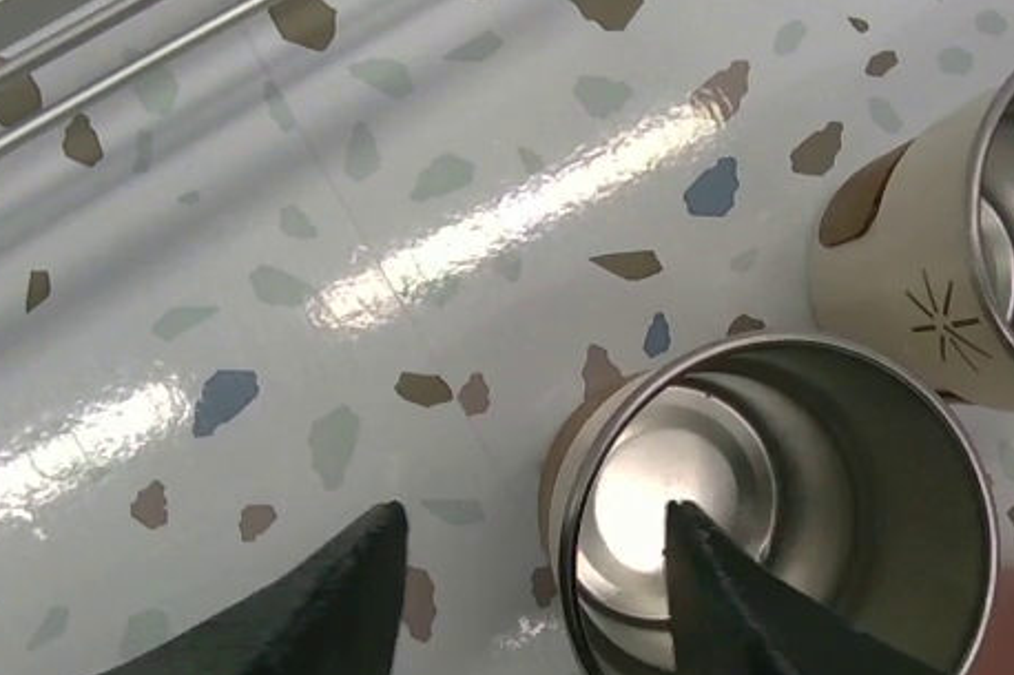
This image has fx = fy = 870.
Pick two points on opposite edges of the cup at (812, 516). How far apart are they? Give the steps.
Actual size ≈ 7.6 cm
Edge pixels: (562, 601), (978, 460)
Apparent size = √((978 - 562)² + (601 - 460)²) = 439 px
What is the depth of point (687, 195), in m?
0.228
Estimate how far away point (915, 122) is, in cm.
23.9
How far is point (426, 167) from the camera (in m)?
0.217
